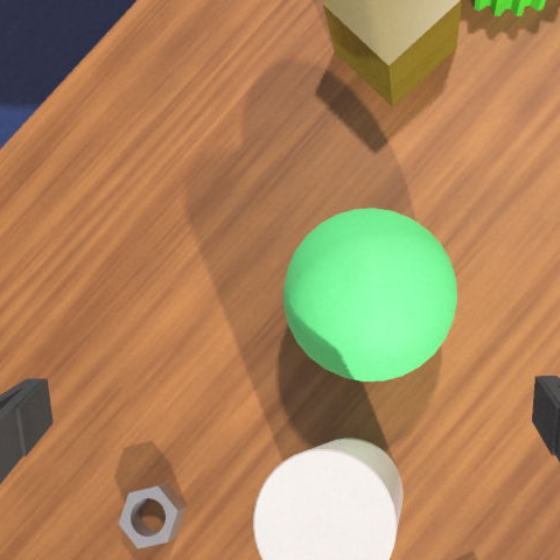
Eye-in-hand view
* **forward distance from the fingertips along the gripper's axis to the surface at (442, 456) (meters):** 0.080
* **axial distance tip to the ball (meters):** 0.054
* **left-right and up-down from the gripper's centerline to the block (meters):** 0.030 right; 0.080 up
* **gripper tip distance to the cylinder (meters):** 0.043
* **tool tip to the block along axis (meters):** 0.114
